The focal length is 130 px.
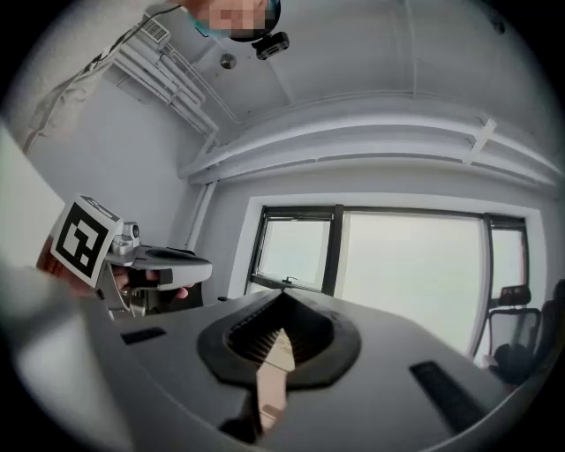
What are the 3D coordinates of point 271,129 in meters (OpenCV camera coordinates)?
(-0.080, -0.701, 0.868)

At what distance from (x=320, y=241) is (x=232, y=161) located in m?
1.28

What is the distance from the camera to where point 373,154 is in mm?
853

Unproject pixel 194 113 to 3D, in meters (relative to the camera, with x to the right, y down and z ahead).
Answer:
(-1.289, -1.618, 1.406)

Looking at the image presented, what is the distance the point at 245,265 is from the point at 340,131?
1557 mm

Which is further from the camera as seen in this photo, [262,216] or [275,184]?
[262,216]

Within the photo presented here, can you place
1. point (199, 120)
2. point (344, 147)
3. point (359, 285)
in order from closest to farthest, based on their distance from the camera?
point (344, 147) → point (359, 285) → point (199, 120)

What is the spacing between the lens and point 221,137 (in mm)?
1790

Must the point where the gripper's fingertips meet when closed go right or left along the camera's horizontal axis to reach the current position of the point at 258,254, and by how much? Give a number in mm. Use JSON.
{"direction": "left", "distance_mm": 279}

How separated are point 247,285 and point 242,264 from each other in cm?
27.6

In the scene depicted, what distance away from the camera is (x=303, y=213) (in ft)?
4.75

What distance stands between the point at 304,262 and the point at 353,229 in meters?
0.61

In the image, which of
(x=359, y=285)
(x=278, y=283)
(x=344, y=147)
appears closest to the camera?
(x=344, y=147)

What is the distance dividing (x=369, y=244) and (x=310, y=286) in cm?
70.5

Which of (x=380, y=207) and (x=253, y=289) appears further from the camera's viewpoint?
(x=253, y=289)

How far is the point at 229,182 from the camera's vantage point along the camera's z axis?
173.4 cm

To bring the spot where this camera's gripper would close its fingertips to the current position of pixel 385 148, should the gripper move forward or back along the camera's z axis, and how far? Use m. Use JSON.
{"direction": "forward", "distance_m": 0.600}

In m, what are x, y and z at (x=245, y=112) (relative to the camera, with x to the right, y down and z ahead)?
(-0.528, -1.609, 1.565)

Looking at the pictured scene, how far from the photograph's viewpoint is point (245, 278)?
1.43m

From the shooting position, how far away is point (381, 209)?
1.08 m

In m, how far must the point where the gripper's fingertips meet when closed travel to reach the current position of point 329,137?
1.06

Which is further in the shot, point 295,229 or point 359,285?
point 295,229

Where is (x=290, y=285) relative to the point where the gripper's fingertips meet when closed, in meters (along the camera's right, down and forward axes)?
(0.087, 0.593, 1.190)

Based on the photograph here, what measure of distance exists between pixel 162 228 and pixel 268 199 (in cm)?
156.9

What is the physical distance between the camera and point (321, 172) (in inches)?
45.61

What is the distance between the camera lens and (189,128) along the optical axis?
1.67 m

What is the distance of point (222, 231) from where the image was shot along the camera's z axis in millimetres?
1521
